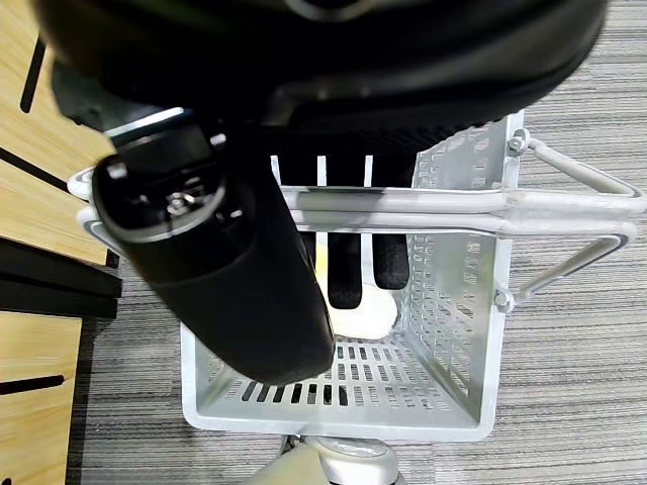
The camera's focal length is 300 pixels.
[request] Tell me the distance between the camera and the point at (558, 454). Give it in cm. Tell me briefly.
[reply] 54.2 cm from the camera.
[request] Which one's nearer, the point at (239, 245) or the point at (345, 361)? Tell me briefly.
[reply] The point at (239, 245).
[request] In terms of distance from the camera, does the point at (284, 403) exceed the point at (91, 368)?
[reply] no
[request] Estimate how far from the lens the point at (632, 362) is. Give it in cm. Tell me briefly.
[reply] I'd estimate 56.6 cm.
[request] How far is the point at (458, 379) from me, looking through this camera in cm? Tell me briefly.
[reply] I'd estimate 30.7 cm.
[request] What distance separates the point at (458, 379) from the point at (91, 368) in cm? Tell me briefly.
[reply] It comes to 72.2 cm.
